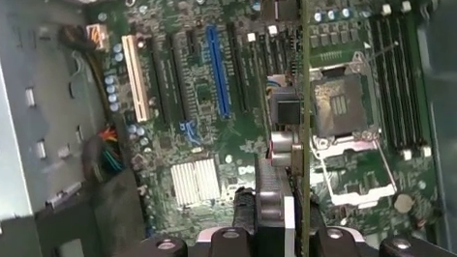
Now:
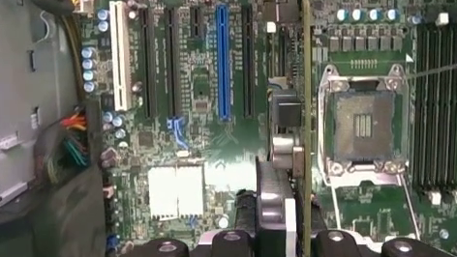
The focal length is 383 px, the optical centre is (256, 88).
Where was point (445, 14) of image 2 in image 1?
[387, 6]
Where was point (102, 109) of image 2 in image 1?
[126, 124]
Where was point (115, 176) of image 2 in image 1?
[145, 177]
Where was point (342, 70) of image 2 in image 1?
[314, 62]
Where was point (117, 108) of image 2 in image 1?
[139, 120]
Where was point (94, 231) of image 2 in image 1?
[135, 219]
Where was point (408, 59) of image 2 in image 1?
[366, 46]
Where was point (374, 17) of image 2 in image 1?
[332, 17]
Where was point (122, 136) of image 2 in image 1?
[146, 143]
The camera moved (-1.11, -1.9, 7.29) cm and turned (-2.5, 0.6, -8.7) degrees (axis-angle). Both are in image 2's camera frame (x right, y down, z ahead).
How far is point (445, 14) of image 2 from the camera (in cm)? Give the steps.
Match in image 1: (387, 6)
Lens distortion: small
With the camera's turn undone = (387, 6) rotated by (2.5, -0.6, 8.7) degrees = (396, 9)
Parallax in x = 396 − 445 = -49 px
Pixels from centre = 396 − 256 = 140 px
Depth = (focal length × move right − pixels from centre × move ahead) ÷ parallax = (383 × (-1.11) − 140 × 7.29) ÷ (-49) = (-425.13 − 1020.6) ÷ (-49) = -1445.73 ÷ (-49) = 29.5 cm
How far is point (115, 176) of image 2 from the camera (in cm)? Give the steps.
Match in image 1: (145, 177)
Lens distortion: small
With the camera's turn undone = (145, 177) rotated by (2.5, -0.6, 8.7) degrees = (131, 142)
Parallax in y = 142 − 176 = -34 px
Pixels from centre = 142 − 88 = 54 px
Depth = (focal length × move down − pixels from centre × move ahead) ÷ parallax = (383 × (-1.9) − 54 × 7.29) ÷ (-34) = (-727.7 − 393.66) ÷ (-34) = -1121.36 ÷ (-34) = 33.0 cm
